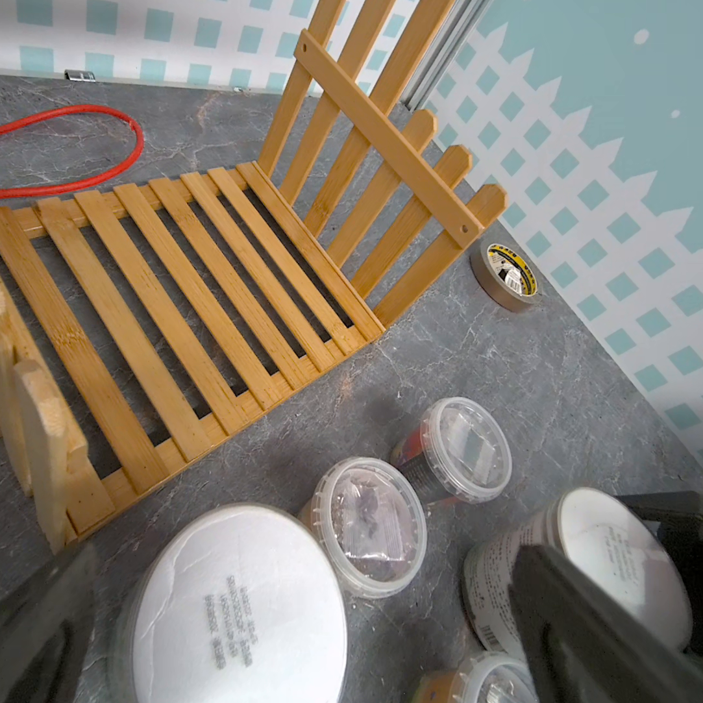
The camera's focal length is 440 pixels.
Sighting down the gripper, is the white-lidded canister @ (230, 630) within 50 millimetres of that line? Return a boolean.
false
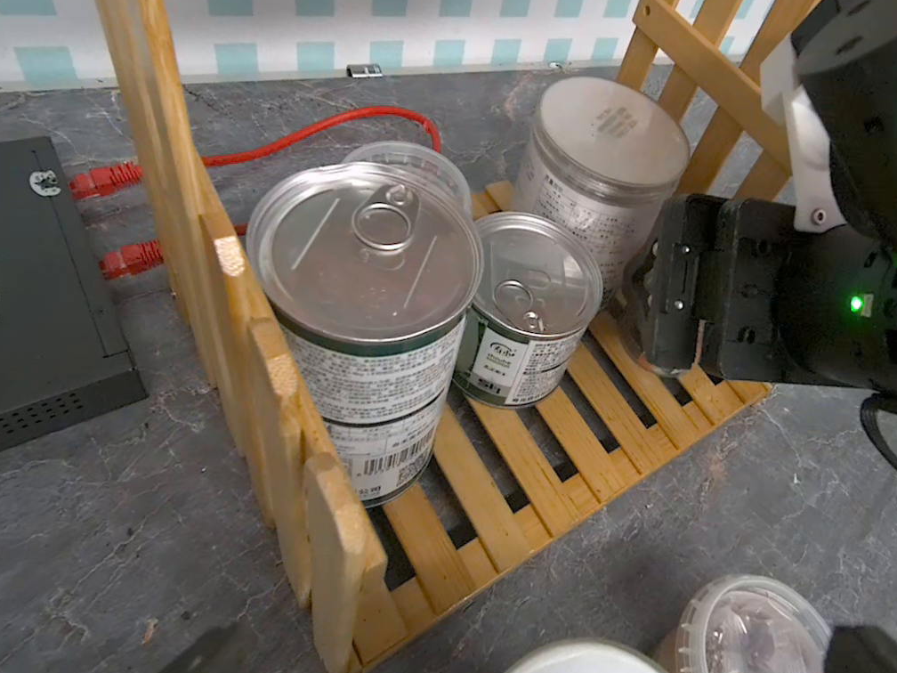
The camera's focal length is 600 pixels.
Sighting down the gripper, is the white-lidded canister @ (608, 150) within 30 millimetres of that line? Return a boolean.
false
